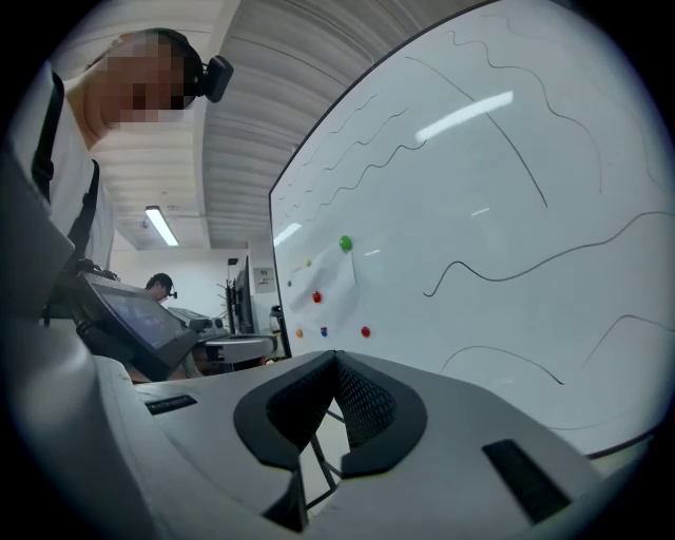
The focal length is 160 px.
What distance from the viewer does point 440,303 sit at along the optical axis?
20.7 cm

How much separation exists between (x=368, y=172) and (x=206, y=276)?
12.704ft

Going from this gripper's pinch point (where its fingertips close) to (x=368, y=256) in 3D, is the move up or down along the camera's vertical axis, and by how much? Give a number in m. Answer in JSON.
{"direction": "up", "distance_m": 0.073}

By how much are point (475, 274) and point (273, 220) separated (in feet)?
2.322

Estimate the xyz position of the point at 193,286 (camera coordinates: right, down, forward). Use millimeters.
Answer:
(-2979, 389, 2629)

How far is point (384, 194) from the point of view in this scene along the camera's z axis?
0.271 meters

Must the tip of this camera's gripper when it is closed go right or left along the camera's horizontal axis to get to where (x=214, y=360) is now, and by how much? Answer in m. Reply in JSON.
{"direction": "left", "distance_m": 0.161}

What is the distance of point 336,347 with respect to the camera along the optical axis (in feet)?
1.212

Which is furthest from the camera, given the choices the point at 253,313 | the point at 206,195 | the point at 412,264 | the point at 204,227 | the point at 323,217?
the point at 253,313

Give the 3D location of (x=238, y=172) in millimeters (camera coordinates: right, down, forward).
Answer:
(-1286, -1237, 1703)

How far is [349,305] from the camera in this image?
337 mm

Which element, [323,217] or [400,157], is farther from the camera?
[323,217]

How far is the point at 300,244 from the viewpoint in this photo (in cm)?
48.5

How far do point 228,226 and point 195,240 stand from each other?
811mm

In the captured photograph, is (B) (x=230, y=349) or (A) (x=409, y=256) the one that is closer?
(B) (x=230, y=349)

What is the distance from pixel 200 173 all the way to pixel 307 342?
2.102 m

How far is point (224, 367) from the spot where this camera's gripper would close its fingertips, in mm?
185

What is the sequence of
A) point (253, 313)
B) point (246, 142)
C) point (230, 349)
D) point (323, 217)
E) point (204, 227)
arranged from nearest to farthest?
1. point (230, 349)
2. point (323, 217)
3. point (246, 142)
4. point (204, 227)
5. point (253, 313)

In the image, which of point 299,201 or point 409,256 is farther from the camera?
point 299,201

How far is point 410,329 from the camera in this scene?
0.785 ft

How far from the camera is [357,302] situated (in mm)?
323

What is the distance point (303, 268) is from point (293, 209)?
21.4 cm

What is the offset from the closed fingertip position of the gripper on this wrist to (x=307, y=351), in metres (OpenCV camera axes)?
(-0.091, 0.218, 0.368)

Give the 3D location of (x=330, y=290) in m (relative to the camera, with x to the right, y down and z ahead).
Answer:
(-0.017, 0.056, 0.381)

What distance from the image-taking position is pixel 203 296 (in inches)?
106.39

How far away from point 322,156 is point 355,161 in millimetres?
150

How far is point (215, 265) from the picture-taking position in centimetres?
305.3
